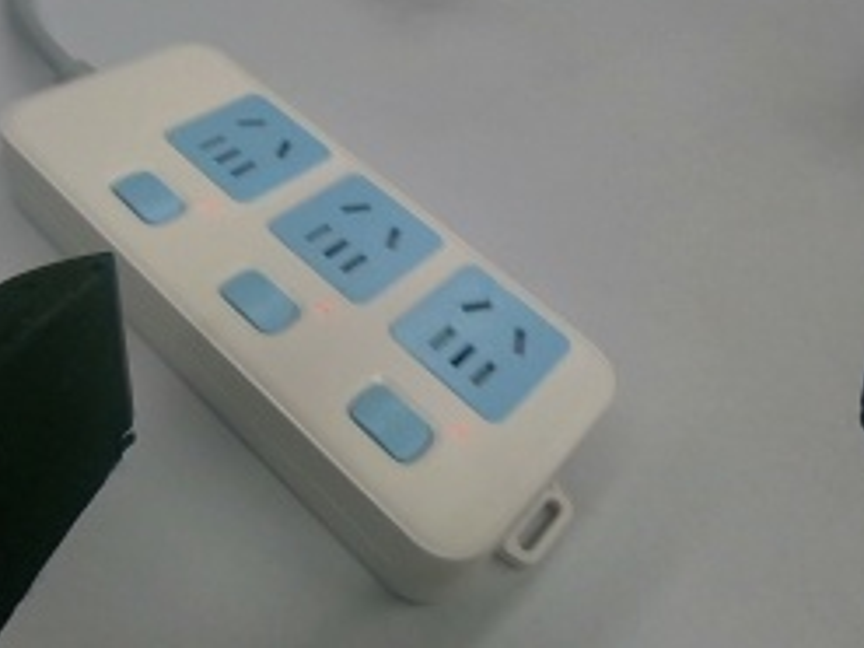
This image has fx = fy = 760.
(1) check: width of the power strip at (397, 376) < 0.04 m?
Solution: no
